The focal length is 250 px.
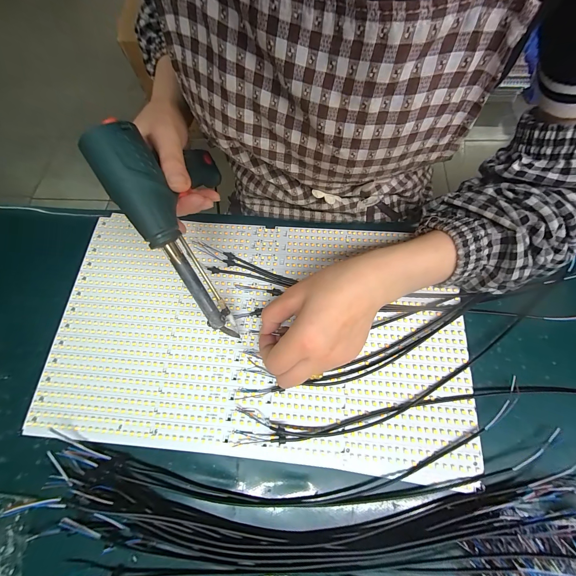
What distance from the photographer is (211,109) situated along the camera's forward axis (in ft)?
0.67

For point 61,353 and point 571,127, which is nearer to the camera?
point 571,127

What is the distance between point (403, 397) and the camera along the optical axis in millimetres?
239

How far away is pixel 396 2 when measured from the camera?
0.13 m

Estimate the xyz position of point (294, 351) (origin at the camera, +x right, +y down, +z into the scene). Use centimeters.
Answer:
(0.5, 5.0, 19.9)

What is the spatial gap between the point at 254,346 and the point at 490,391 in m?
0.23

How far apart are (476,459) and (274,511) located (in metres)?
0.18

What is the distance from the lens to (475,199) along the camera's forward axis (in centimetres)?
22.1

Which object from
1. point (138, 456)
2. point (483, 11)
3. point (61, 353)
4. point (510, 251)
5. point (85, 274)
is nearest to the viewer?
point (483, 11)

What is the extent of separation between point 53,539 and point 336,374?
275 millimetres

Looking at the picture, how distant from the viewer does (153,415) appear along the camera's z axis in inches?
9.52

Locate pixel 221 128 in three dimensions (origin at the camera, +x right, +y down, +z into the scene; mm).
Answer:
(-56, -132, 211)

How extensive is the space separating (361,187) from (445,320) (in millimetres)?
156

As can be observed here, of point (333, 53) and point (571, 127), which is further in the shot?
point (571, 127)

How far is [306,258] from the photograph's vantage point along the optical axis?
0.29 meters

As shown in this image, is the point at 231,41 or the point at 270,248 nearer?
the point at 231,41

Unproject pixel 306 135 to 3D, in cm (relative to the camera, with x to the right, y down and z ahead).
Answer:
(1.4, -11.9, 19.8)

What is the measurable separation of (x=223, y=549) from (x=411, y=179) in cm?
39.7

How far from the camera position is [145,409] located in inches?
9.60

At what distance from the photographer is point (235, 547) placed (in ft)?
0.68

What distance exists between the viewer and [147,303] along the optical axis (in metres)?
0.28

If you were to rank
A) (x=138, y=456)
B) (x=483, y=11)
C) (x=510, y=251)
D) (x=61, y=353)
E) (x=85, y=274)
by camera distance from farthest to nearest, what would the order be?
(x=85, y=274) → (x=61, y=353) → (x=138, y=456) → (x=510, y=251) → (x=483, y=11)

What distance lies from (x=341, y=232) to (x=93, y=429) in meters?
0.32
